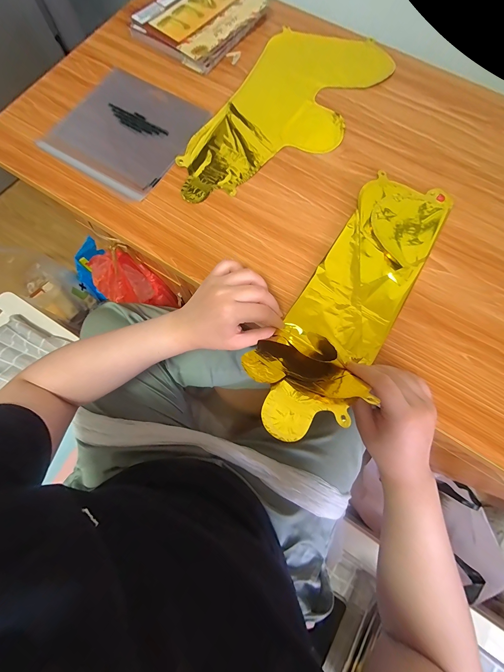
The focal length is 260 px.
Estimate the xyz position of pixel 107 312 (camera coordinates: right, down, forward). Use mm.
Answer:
(-279, -45, 507)

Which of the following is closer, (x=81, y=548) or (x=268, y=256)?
(x=81, y=548)

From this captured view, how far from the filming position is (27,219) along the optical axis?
118.5 cm

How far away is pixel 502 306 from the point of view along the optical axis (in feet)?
1.123

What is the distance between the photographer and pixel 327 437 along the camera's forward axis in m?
0.503

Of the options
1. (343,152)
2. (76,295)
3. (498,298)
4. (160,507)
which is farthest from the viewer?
(76,295)

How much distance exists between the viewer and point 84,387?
0.345 m

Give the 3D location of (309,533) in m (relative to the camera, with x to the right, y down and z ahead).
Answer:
(0.098, 0.336, 0.446)

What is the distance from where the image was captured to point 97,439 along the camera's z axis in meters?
0.452

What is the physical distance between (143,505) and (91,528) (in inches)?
2.65

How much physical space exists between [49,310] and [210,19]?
37.62 inches

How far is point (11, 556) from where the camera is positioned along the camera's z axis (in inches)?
7.14

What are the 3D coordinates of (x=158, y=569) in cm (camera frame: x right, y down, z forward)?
(-8.3, 20.8, 23.3)

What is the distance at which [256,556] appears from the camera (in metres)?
0.307

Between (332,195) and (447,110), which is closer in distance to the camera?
(332,195)

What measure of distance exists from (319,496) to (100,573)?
1.166 ft

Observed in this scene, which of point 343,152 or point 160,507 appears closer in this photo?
point 160,507

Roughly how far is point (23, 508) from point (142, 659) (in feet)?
0.455

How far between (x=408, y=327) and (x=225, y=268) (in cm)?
24.5

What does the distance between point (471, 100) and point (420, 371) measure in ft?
1.554

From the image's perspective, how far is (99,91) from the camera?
16.53 inches

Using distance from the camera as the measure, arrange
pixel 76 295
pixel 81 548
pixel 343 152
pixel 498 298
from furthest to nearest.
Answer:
pixel 76 295 → pixel 343 152 → pixel 498 298 → pixel 81 548

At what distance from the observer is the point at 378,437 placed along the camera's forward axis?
10.89 inches
